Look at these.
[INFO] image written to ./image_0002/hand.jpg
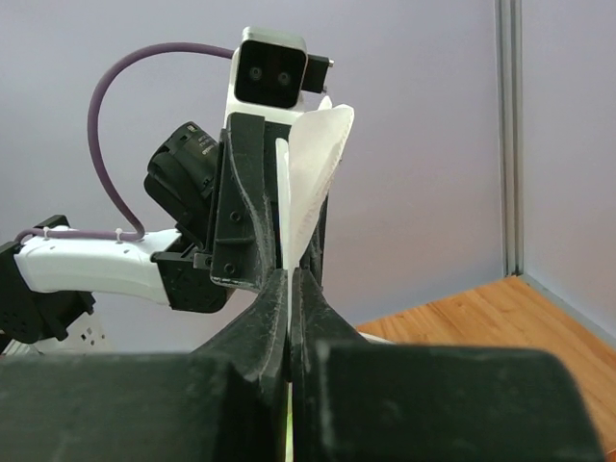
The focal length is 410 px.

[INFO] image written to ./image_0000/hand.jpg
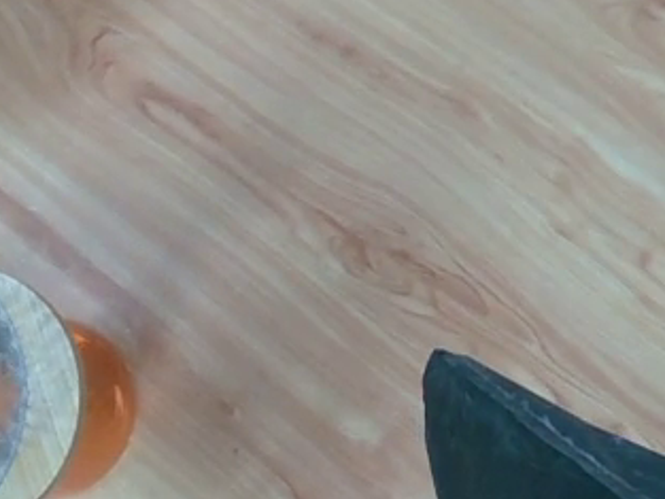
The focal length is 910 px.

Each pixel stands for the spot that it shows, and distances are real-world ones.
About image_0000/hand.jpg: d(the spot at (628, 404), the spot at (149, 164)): 26 cm
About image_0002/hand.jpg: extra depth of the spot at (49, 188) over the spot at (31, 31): 10 cm
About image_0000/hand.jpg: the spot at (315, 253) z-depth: 47 cm
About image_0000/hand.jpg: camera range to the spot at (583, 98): 48 cm
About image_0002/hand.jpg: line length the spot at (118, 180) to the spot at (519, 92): 76 cm
